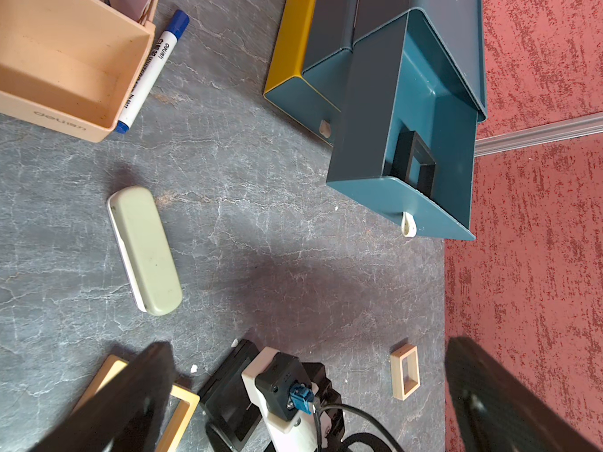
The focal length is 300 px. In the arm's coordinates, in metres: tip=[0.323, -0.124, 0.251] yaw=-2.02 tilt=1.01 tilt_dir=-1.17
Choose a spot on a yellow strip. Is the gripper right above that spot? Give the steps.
Yellow strip: at (291, 43)
Spot straight below the gripper: (107, 291)
Gap right in the picture ≈ 0.157 m
Gap up in the picture ≈ 0.281 m
Picture right, in the arm's axes = (cos(yaw), sin(yaw)) = (cos(-2.02), sin(-2.02)) = (-0.434, -0.901)
Picture up, in the arm's axes = (-sin(yaw), cos(yaw)) = (0.901, -0.434)
Move = gap right × picture right + gap up × picture up = 0.157 × (-0.434, -0.901) + 0.281 × (0.901, -0.434) = (0.185, -0.263) m
Goal = tip + move = (0.323, -0.124) + (0.185, -0.263) = (0.508, -0.387) m
Distance to move = √(0.185² + (-0.263)²) = 0.322 m
Lined up (within 0.02 m)? 0.322 ≥ 0.02, so no
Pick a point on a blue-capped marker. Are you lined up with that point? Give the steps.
Blue-capped marker: at (170, 36)
Spot straight below the gripper: (107, 291)
Gap right in the picture ≈ 0.022 m
Gap up in the picture ≈ 0.238 m
Picture right, in the arm's axes = (cos(yaw), sin(yaw)) = (cos(-2.02), sin(-2.02)) = (-0.434, -0.901)
Picture up, in the arm's axes = (-sin(yaw), cos(yaw)) = (0.901, -0.434)
Move = gap right × picture right + gap up × picture up = 0.022 × (-0.434, -0.901) + 0.238 × (0.901, -0.434) = (0.205, -0.123) m
Goal = tip + move = (0.323, -0.124) + (0.205, -0.123) = (0.528, -0.247) m
Distance to move = √(0.205² + (-0.123)²) = 0.239 m
Lined up (within 0.02 m)? 0.239 ≥ 0.02, so no
